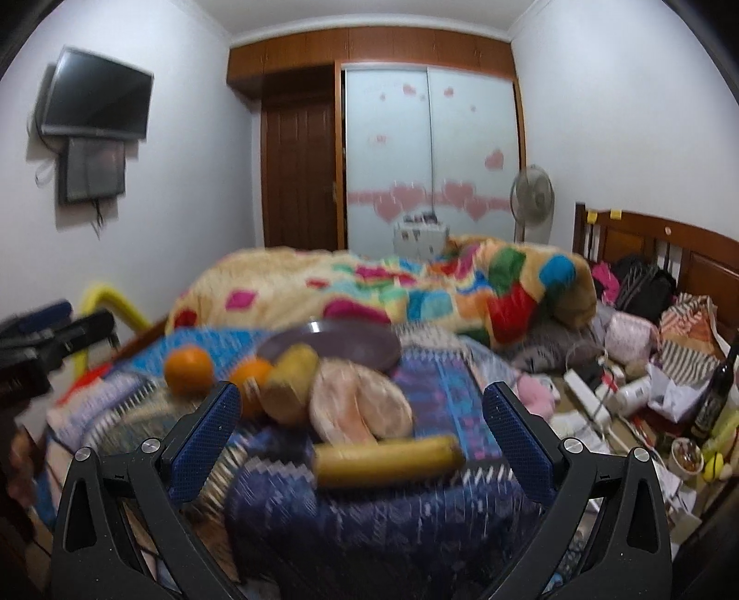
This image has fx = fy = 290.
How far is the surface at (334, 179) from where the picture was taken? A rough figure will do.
2.6m.
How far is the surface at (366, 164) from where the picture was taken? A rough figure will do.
2.0m.
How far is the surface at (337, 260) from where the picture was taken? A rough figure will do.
1.2m.
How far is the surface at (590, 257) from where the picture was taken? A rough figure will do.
1.2m.
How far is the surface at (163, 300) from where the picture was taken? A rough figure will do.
1.5m.
